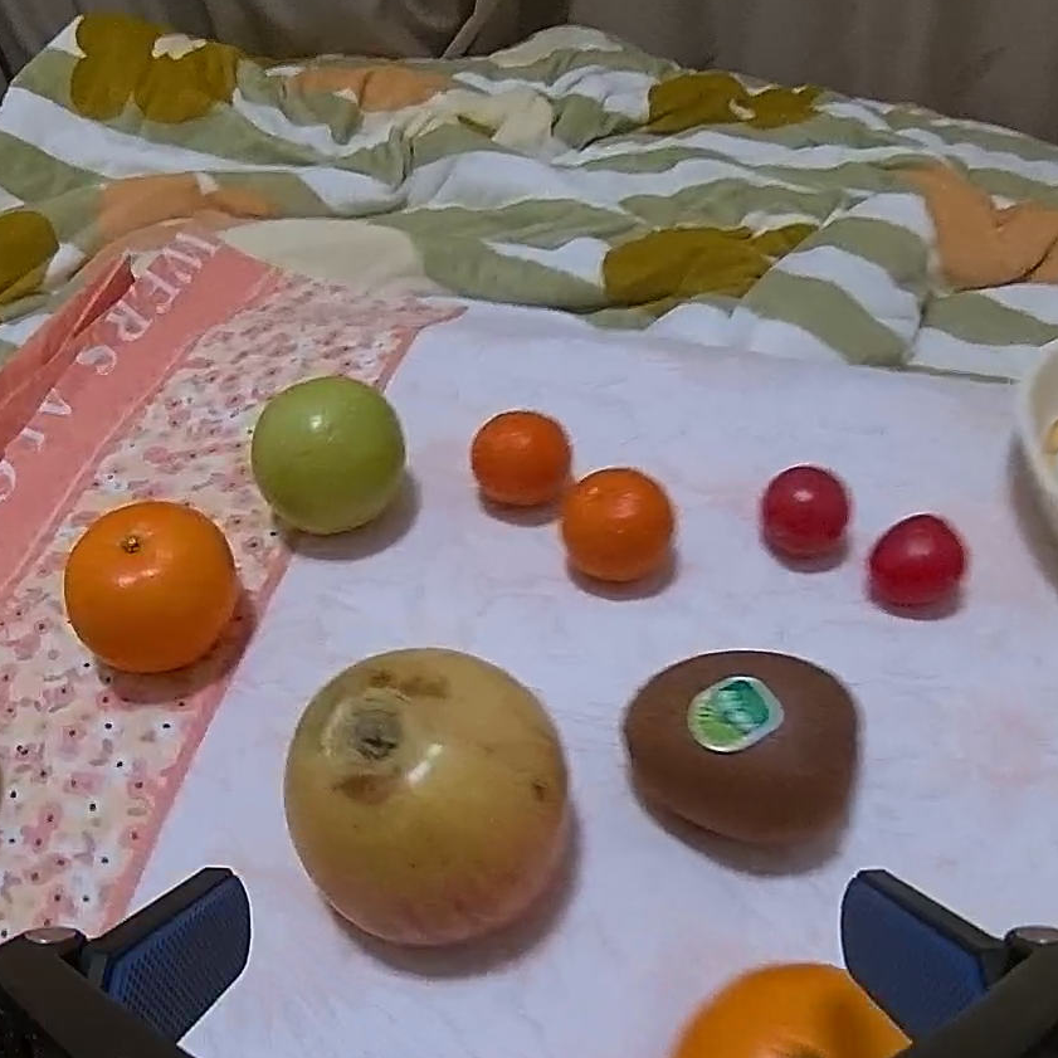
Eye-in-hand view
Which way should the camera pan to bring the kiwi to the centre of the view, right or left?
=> right
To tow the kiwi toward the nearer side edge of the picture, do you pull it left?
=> no
